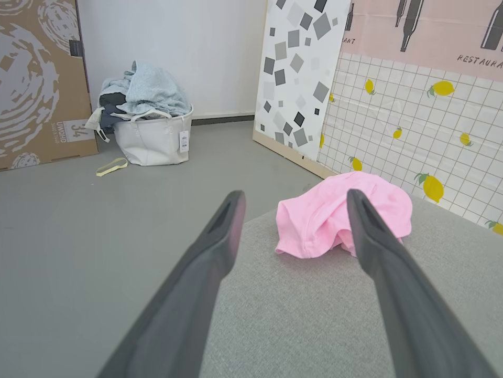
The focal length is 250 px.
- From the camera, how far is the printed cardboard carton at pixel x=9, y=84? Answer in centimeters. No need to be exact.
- 103 centimeters
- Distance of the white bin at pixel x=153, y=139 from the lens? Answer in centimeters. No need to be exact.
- 124 centimeters
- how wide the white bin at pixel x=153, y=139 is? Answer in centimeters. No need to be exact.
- 36 centimeters
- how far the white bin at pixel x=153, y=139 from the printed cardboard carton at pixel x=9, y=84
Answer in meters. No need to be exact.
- 0.61 meters
